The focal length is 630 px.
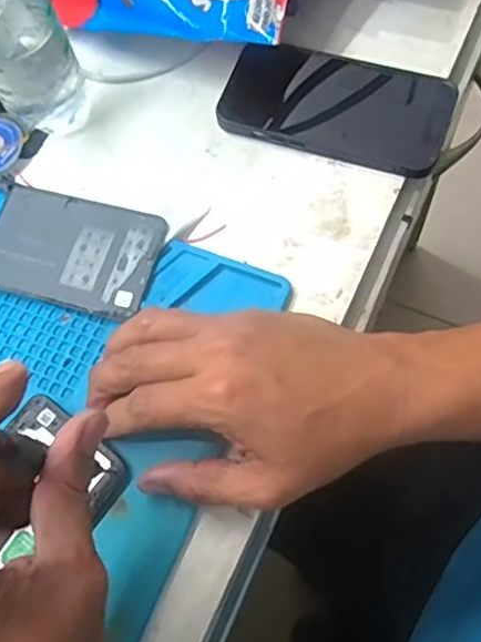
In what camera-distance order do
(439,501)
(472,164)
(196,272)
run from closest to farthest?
(196,272) → (439,501) → (472,164)

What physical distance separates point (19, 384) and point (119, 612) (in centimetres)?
16.9

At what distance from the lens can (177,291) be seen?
382mm

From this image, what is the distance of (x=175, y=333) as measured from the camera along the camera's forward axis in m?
0.32

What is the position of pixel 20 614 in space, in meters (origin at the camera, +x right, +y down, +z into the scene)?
(-0.073, 0.097, 0.209)

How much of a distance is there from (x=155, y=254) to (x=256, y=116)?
12.9 cm

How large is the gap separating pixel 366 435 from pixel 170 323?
0.371ft

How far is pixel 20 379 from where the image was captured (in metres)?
0.22

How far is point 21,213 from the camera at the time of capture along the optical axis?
408mm

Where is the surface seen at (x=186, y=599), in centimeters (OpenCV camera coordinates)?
(-2.8, 14.2, 32.4)

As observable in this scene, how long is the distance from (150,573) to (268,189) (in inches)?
9.50

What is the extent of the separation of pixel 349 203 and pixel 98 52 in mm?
220

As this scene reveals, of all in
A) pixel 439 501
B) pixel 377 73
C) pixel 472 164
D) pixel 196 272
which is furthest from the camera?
pixel 472 164

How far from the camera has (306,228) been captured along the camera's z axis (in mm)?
394

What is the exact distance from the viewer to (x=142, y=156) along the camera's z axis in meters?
0.43

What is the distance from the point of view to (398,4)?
0.46 metres

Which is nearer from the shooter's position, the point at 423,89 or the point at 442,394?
the point at 442,394

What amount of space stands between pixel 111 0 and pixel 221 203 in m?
0.17

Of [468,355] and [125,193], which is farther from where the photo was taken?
[125,193]

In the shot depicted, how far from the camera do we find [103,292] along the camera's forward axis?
38.4cm

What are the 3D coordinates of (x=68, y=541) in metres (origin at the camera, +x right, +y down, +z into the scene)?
(-0.065, 0.083, 0.239)

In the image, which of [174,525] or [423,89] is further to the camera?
[423,89]

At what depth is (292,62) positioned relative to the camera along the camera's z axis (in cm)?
43.7
